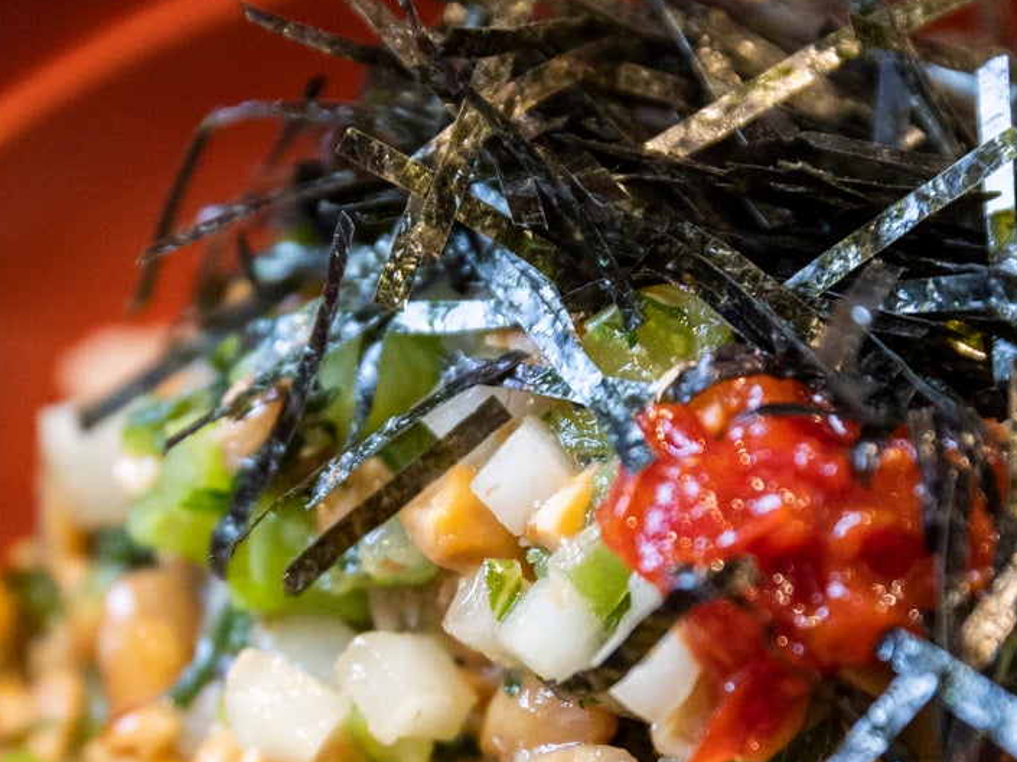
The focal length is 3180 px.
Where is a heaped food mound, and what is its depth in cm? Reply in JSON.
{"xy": [815, 677], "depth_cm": 18.2}
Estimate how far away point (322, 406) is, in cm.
20.9
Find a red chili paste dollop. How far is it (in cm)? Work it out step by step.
Location: (784, 536)
Opposite edges: (737, 377), (798, 726)
Size in pixels = √((798 - 737)² + (726 - 377)²) = 354 px
Physical size ≈ 2.0 cm
Distance from the camera = focal length · physical size / size in pixels = 3180 · 2.0 / 354 = 18.0 cm
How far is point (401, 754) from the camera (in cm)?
20.6
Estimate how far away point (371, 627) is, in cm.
21.2
